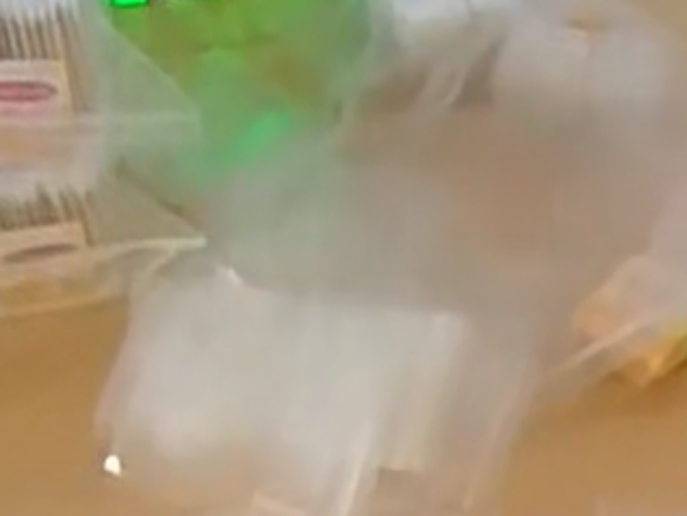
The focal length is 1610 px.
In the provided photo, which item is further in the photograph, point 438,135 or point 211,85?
point 211,85

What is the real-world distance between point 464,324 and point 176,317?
11.7cm

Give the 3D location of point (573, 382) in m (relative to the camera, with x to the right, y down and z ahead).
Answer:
(0.089, 0.048, 0.620)

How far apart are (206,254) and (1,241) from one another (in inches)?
3.25

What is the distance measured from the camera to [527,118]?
71.1cm

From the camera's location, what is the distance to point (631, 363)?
0.621 meters

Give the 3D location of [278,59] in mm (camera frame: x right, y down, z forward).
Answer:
(-31, -97, 805)

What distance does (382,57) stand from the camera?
0.744 metres

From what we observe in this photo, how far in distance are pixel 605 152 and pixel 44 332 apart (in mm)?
247

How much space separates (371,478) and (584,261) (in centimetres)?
13.1

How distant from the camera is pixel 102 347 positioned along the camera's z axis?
2.156 ft

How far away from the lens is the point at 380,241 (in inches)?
26.61

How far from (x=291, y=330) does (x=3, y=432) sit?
0.388 ft

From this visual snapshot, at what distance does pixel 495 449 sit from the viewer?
603 mm

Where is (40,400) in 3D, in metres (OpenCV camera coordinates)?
(-0.118, 0.056, 0.641)

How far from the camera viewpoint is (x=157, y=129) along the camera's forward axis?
2.166 feet

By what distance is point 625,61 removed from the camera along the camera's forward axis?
0.737 metres

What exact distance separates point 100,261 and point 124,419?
0.072 m

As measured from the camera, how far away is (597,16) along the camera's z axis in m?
0.763
